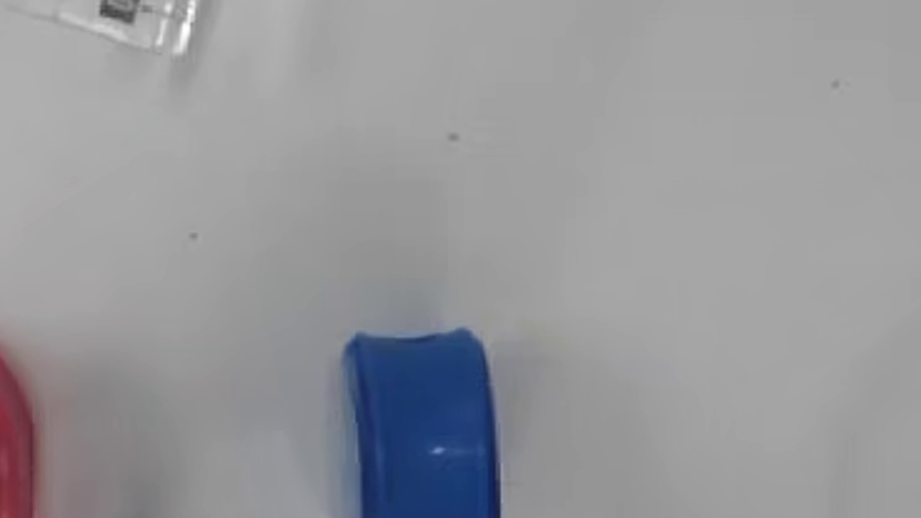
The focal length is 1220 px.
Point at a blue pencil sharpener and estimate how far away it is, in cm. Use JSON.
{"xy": [424, 471], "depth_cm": 16.4}
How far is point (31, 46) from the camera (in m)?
0.188
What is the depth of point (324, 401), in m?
0.196
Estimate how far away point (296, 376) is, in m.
0.196
